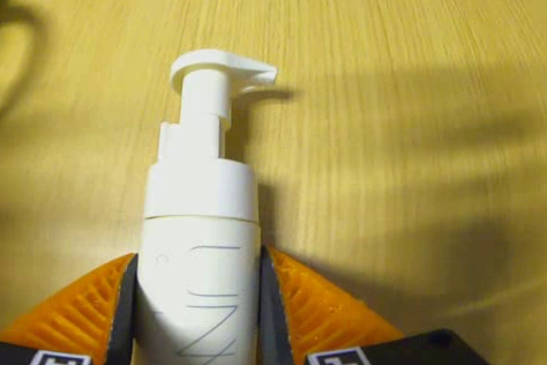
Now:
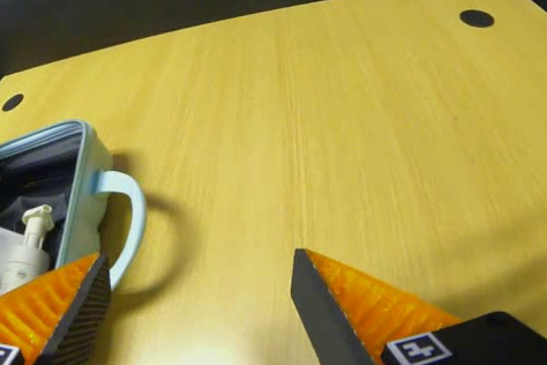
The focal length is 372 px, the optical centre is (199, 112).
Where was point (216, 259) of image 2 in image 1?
[68, 77]
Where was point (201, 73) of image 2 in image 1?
out of view
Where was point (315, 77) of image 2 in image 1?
out of view
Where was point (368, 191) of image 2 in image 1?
[277, 6]
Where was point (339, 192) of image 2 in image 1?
[238, 4]
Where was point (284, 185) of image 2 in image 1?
out of view
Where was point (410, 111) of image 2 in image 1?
out of view
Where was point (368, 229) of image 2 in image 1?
[266, 52]
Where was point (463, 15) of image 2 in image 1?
out of view
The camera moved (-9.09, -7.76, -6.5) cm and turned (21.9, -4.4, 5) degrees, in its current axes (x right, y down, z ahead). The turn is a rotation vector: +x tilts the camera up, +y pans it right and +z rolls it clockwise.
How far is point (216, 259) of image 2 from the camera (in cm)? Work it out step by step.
In image 1: (68, 77)
Lens distortion: too large to triangulate
Depth ≈ 32.5 cm
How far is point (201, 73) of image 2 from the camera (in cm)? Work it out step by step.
In image 1: out of view, so can't triangulate
Depth ≈ 59.0 cm
